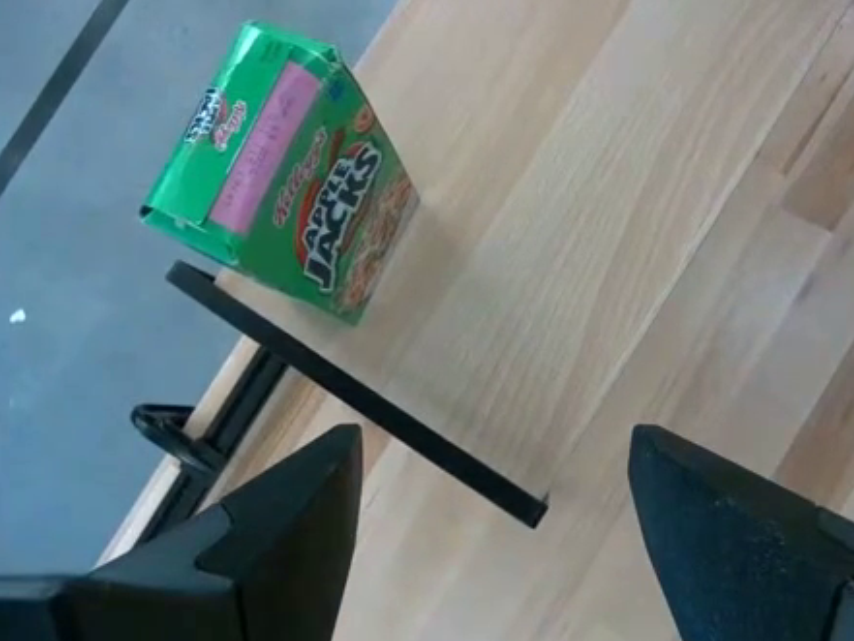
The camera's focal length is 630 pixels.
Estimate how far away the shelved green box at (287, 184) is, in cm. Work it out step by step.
Physical size ≈ 7.3 cm
Endpoints: (246, 273), (344, 65)
Size in the image = √((344 − 246)² + (273 − 65)²) = 230 px
Distance = focal length × physical size ÷ size in the image = 630 × 7.3 ÷ 230 = 20.0 cm
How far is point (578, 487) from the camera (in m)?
0.419
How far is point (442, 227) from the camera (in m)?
0.305
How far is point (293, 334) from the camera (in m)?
0.295
